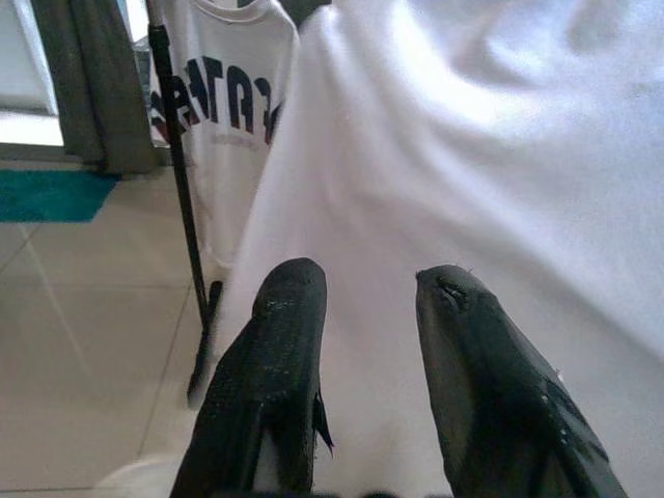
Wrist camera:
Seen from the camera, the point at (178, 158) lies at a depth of 75.3 centimeters.
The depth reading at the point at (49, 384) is 90.1 centimeters.
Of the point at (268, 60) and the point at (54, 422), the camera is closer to the point at (268, 60).
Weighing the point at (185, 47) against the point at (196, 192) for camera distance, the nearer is the point at (185, 47).
